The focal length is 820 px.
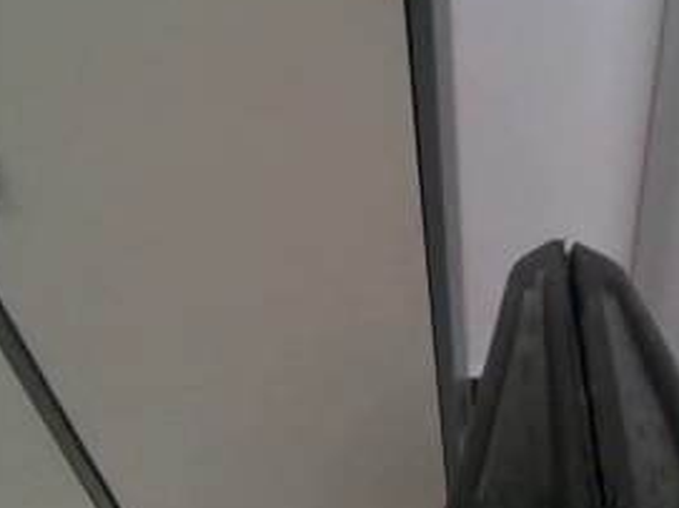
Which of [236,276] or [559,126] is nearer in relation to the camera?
[236,276]

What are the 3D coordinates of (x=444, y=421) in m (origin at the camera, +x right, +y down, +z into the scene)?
(0.059, 0.094, 0.452)

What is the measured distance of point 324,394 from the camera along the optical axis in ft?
1.435

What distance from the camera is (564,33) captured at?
0.519 metres

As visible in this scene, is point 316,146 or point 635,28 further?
point 635,28

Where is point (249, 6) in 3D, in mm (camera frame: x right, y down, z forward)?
(-31, -89, 313)

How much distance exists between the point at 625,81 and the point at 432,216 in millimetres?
247

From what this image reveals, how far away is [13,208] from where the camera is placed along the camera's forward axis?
384 millimetres

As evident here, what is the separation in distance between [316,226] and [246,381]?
109mm

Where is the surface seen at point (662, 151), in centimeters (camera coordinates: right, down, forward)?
(21.2, -6.9, 51.9)

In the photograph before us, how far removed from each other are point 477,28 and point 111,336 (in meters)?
0.287

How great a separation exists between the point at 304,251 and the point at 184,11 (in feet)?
0.370

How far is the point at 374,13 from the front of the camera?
0.308m

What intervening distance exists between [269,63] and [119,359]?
18.5cm

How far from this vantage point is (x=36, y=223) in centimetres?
38.9

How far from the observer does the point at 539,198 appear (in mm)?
594

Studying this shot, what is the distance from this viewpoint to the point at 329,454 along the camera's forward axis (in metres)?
0.469

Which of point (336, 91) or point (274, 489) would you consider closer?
point (336, 91)

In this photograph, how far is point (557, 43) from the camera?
0.524 metres

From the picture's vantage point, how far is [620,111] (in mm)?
543

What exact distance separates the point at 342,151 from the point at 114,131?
90 millimetres
